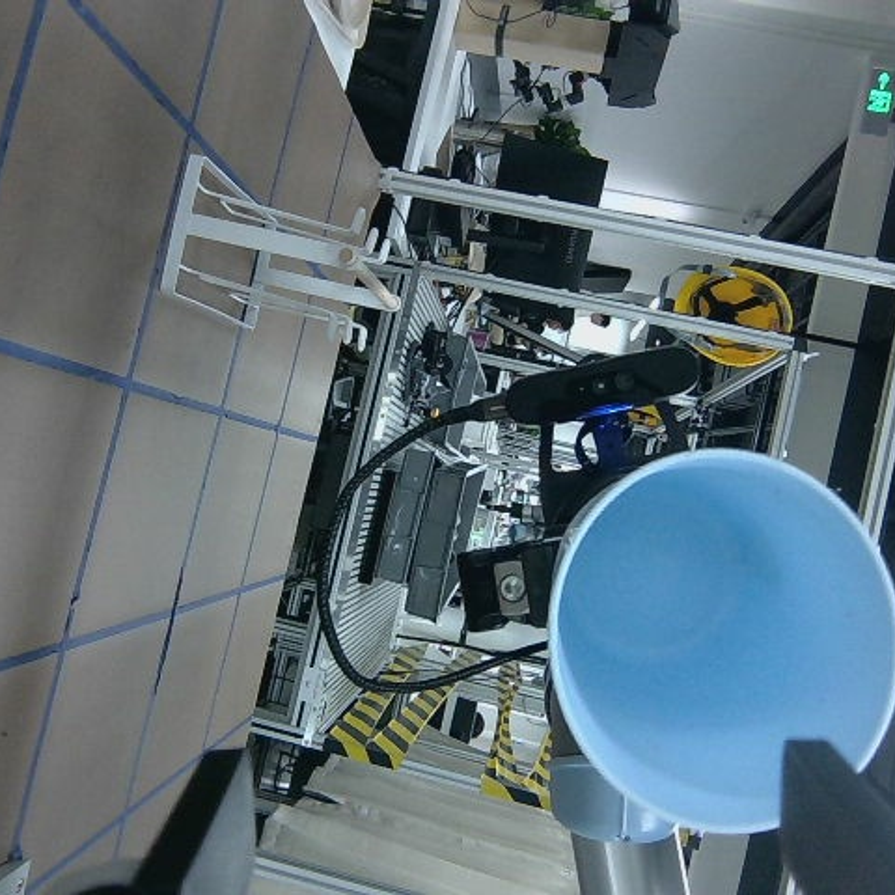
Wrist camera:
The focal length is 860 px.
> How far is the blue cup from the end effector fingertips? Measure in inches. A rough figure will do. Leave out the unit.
4
